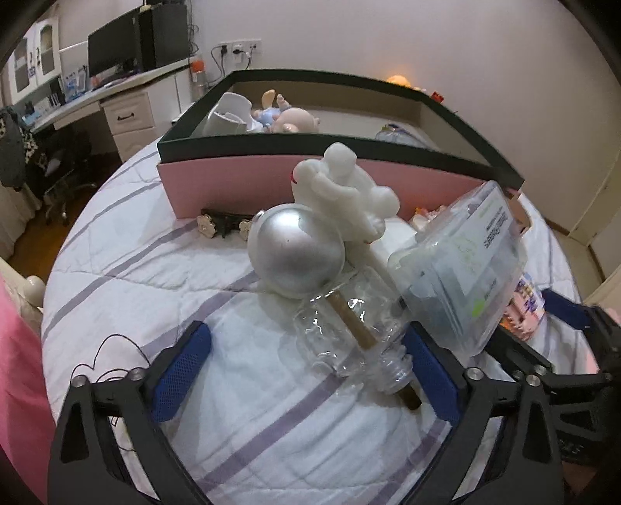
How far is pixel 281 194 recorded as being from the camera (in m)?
0.14

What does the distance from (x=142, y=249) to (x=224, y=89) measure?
21.6 cm

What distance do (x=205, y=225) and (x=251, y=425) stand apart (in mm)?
115

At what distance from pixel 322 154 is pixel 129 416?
0.468 feet

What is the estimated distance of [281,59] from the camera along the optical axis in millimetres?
975

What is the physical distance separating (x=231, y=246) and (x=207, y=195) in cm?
3.7

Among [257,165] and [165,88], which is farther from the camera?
[165,88]

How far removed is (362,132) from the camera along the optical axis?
25.0 cm

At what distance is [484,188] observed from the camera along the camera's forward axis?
10.2 centimetres

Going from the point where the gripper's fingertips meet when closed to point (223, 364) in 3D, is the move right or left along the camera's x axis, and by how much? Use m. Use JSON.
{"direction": "left", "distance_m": 0.036}

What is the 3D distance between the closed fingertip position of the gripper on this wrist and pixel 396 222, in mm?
79

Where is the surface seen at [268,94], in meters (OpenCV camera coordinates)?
(-0.035, -0.156, 0.192)

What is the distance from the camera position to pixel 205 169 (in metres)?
0.12

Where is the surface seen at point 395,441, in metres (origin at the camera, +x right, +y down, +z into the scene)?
(0.041, 0.084, 0.077)

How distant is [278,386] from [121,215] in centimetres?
16.7

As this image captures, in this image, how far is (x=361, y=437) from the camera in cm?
7.9

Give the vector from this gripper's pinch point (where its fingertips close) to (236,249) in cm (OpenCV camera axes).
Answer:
(-3.9, -3.8, 0.6)

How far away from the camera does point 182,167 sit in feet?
0.39

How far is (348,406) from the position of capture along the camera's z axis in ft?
0.29

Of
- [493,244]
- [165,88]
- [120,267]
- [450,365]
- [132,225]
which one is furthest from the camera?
[165,88]

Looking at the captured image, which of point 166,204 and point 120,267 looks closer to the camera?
point 120,267

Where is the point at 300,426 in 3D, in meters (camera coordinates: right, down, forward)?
(-0.001, 0.072, 0.082)

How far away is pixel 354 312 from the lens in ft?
0.34

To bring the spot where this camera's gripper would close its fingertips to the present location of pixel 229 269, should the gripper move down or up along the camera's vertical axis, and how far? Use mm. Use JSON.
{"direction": "up", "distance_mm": 27}

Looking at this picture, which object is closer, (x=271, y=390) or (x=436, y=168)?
(x=271, y=390)

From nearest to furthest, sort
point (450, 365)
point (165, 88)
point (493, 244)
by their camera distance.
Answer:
1. point (450, 365)
2. point (493, 244)
3. point (165, 88)

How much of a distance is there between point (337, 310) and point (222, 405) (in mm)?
68
